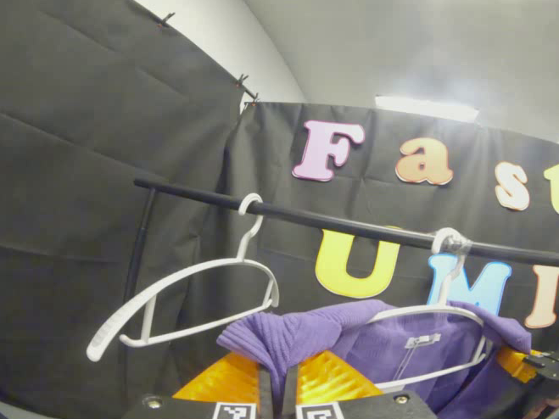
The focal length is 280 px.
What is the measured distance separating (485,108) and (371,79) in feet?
4.699

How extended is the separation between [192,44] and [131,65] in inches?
17.32

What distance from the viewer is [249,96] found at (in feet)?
5.062

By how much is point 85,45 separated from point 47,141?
0.443 m

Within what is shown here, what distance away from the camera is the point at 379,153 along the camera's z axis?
3.565 ft

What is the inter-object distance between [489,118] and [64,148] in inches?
146.46

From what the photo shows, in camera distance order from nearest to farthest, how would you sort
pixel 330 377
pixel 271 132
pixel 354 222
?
pixel 330 377 < pixel 354 222 < pixel 271 132

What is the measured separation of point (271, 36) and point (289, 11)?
409 mm

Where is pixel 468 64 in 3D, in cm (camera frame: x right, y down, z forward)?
(181.1, -152.0, 168.7)

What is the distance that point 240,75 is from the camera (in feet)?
5.018

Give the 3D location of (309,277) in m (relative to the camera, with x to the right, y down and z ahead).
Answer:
(0.107, 0.281, 0.939)

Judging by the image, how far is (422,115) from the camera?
1098mm

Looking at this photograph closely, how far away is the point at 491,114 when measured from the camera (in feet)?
7.254

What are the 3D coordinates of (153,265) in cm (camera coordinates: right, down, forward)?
(-47.3, 24.5, 92.0)

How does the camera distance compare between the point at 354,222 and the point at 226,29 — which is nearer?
the point at 354,222

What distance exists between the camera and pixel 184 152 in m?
1.092

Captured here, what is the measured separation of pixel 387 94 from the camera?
262.3 cm

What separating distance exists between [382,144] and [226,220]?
2.545 feet

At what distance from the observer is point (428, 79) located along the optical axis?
2.143 m

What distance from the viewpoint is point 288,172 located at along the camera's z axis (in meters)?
1.176

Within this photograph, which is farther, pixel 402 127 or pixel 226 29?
pixel 226 29

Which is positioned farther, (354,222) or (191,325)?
(191,325)

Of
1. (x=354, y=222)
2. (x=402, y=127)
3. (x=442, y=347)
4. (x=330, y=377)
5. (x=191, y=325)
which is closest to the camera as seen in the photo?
(x=330, y=377)
